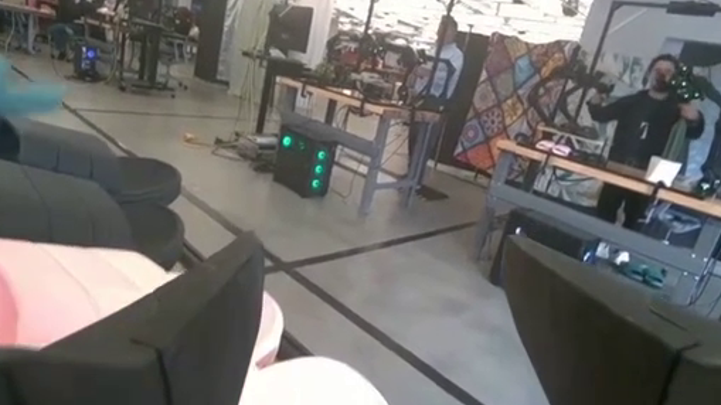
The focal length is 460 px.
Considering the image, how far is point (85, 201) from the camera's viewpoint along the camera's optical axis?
0.825 ft

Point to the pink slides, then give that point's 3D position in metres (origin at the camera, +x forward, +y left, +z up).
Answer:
(50, 295), at (0.154, 0.106, -0.032)

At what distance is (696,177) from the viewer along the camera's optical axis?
2.713m

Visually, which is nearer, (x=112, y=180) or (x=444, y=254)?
(x=112, y=180)

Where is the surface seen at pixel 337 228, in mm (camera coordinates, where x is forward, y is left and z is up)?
(3163, 158, -176)

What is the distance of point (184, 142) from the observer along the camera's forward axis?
4.216m

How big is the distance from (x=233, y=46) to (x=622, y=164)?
3.932m

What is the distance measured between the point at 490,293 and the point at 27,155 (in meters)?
2.749

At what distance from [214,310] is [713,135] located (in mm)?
3466

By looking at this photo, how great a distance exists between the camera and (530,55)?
16.030ft

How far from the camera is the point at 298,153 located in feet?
11.903

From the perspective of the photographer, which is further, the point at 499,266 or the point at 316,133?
the point at 316,133

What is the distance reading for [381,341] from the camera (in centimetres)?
206.4

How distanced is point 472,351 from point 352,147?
6.133 feet

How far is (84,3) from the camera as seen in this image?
471.5 cm

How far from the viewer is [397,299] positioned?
2454 mm

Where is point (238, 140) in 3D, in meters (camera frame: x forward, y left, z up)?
(4.290, 1.148, 0.582)

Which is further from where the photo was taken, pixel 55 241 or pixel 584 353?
pixel 55 241
